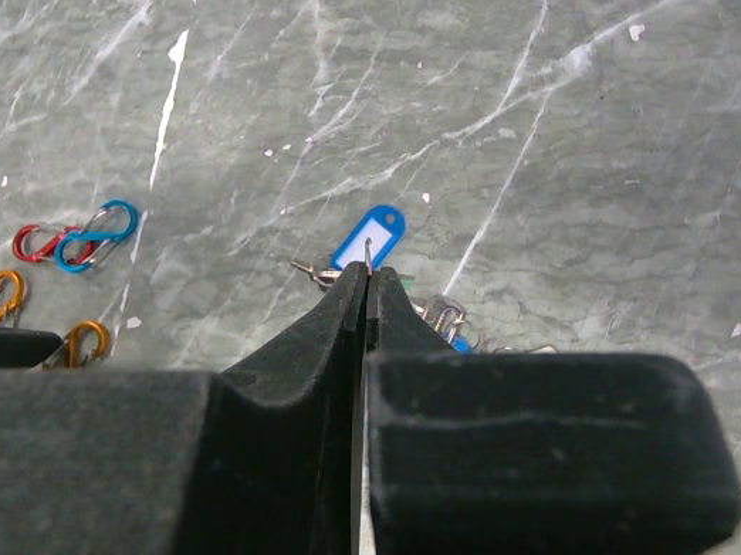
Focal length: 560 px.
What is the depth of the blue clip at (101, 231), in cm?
31.6
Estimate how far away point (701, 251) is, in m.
0.268
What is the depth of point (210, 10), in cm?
33.9
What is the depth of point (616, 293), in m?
0.271
